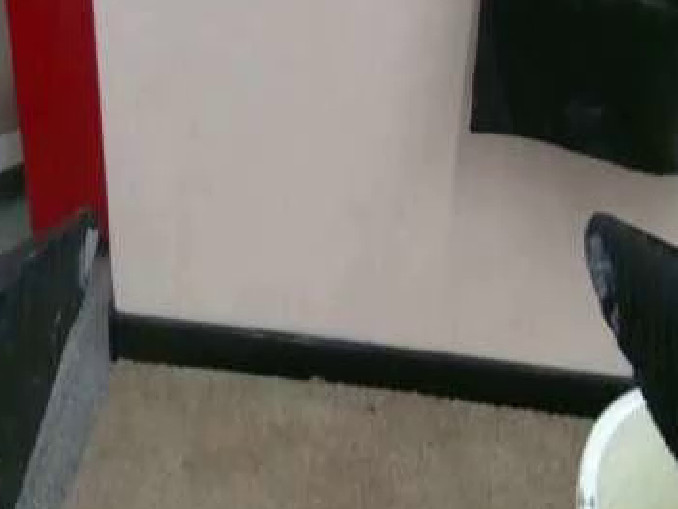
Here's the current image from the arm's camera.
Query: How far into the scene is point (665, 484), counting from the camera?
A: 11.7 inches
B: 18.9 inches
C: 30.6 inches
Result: B
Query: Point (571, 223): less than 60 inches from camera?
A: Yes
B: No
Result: A
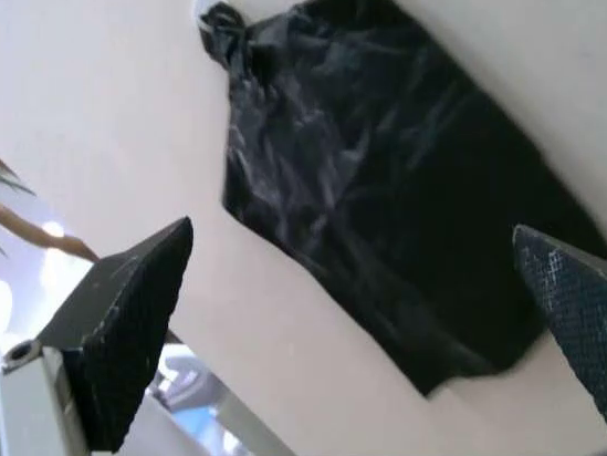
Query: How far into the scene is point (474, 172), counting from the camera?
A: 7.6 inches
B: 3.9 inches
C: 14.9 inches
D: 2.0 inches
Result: C
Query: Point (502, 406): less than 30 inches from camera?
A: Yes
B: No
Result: A
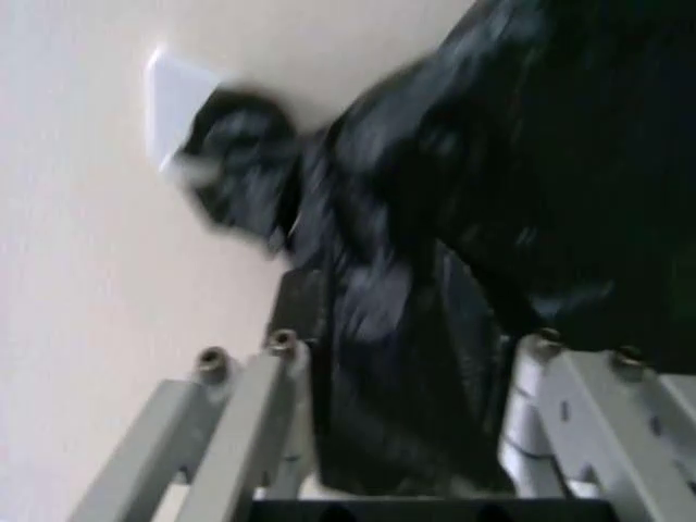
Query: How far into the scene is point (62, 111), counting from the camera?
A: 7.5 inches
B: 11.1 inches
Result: A
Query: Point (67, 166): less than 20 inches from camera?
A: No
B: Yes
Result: B
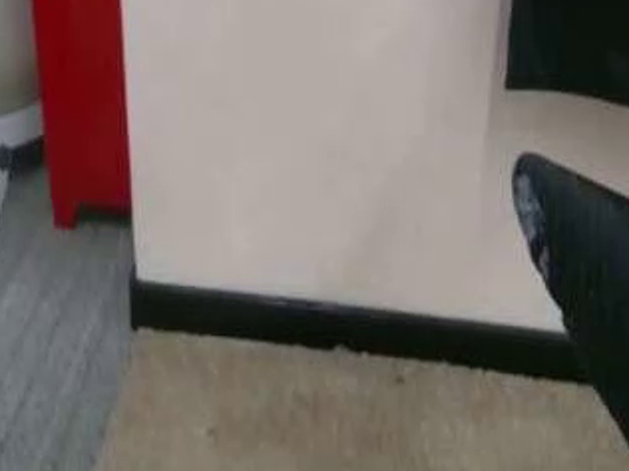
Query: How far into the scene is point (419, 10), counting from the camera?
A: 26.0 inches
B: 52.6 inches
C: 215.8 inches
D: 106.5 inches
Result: A
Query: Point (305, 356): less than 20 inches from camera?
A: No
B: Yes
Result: A
